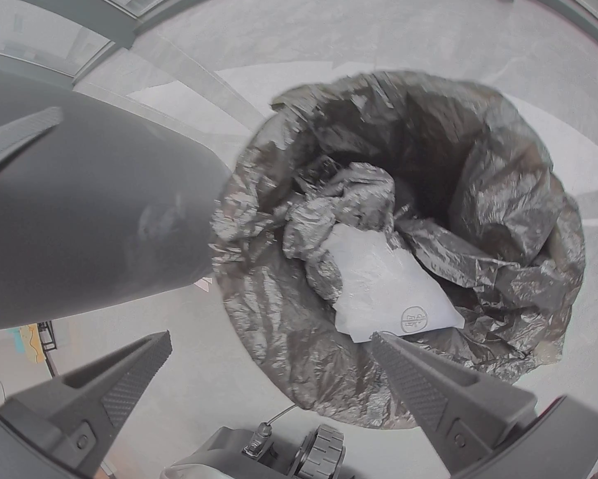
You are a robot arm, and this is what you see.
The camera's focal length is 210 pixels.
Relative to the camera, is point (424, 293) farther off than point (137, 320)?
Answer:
no
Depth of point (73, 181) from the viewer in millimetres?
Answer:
124
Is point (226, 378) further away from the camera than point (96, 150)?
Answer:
yes
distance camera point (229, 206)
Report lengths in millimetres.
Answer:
134
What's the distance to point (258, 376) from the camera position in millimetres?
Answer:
417
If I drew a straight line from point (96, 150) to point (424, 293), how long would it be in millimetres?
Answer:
337
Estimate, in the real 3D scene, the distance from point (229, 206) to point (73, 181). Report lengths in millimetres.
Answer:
163
